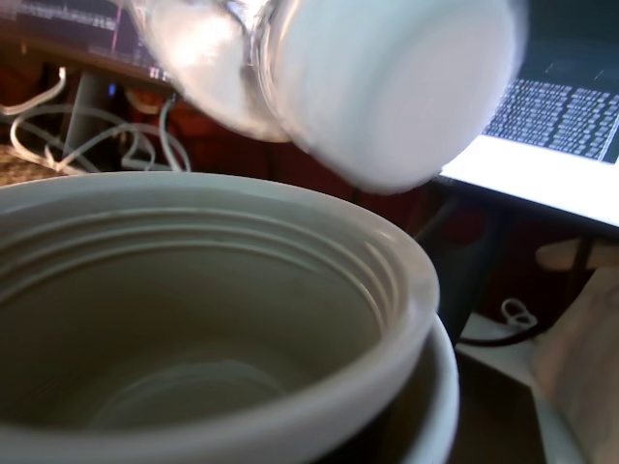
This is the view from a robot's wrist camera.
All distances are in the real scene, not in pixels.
Q1. How far is it from the point at (481, 151) over to the point at (460, 174)?
A1. They're about 1.8 centimetres apart.

Q2. What's the depth of the point at (460, 174) in this frame?
A2. Approximately 23.3 centimetres.

Q3. depth of the point at (481, 151)
A3. That's 22.4 centimetres.

Q4. How far from the camera would you say the point at (532, 175) is?
A4. That's 20.9 centimetres.

